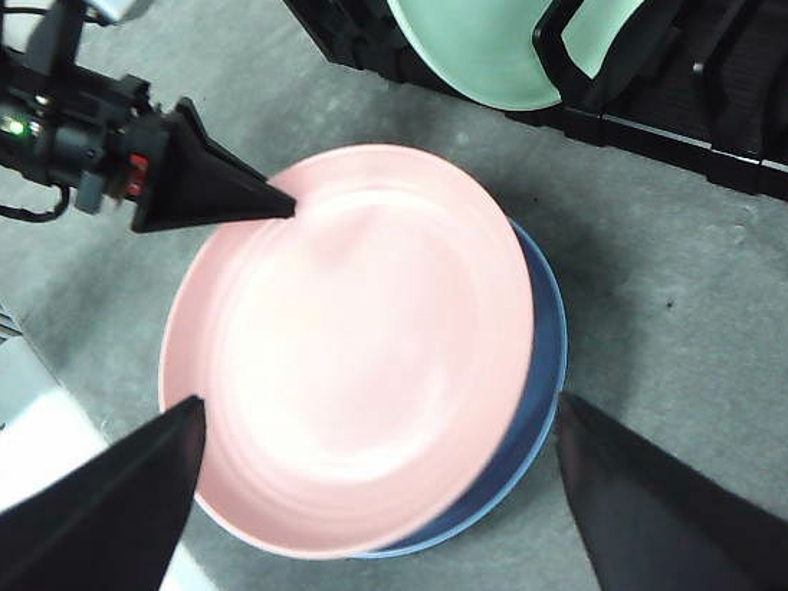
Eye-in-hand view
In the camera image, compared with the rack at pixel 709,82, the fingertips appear lower.
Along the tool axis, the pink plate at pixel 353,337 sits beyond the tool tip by 19.5 cm.
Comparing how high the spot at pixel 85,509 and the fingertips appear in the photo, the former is lower.
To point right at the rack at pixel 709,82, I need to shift 14.3 cm right and 4.2 cm up.
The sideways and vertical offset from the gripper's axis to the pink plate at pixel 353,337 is 1.4 cm left and 8.7 cm down.
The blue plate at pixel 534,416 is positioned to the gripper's right.
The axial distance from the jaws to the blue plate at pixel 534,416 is 14.8 cm.
